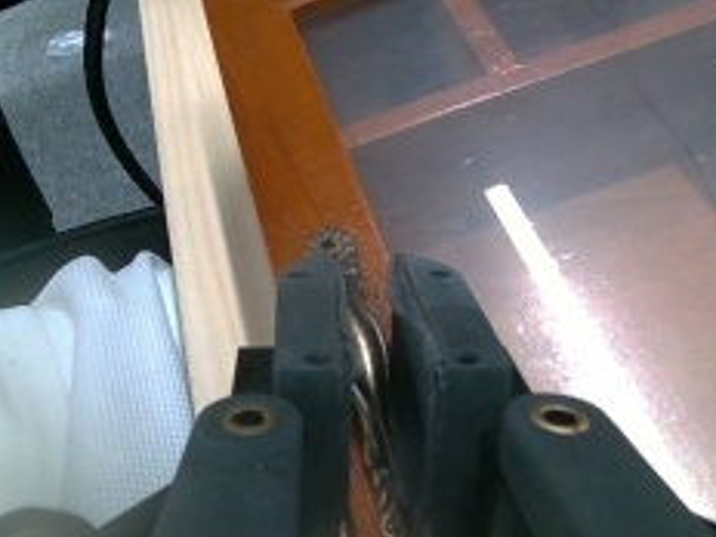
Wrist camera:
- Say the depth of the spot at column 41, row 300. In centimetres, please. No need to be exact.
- Around 35 centimetres
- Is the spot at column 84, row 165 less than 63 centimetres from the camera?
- No
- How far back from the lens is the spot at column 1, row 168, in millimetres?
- Around 422 millimetres
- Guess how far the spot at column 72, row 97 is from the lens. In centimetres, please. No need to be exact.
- Around 150 centimetres
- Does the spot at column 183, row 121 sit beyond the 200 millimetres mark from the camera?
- Yes
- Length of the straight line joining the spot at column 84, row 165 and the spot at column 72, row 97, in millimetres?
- Around 240 millimetres
